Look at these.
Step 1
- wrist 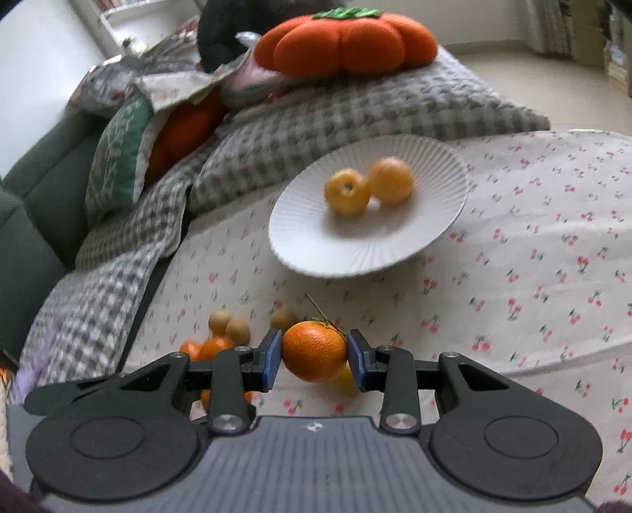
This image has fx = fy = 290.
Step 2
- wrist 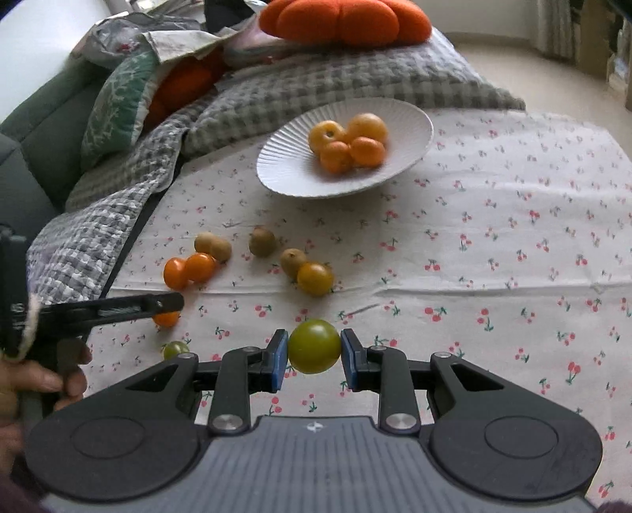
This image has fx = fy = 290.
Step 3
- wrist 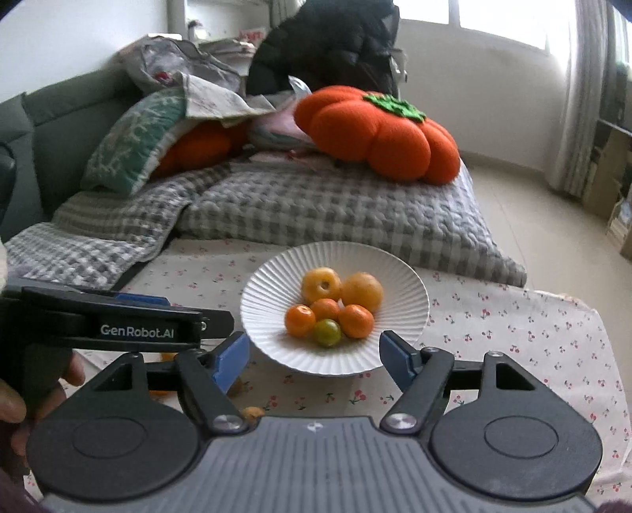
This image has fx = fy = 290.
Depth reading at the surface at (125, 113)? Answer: 57.2 cm
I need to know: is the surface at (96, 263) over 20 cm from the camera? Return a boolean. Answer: true
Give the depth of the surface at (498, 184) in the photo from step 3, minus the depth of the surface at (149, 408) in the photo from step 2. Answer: 165.2 cm
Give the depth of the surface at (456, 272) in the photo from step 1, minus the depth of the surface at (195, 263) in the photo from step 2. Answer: -6.8 cm
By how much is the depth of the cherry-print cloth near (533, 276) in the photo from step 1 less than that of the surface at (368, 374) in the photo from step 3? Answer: 9.5 cm
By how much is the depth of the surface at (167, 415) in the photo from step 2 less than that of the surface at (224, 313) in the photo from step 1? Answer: 25.2 cm
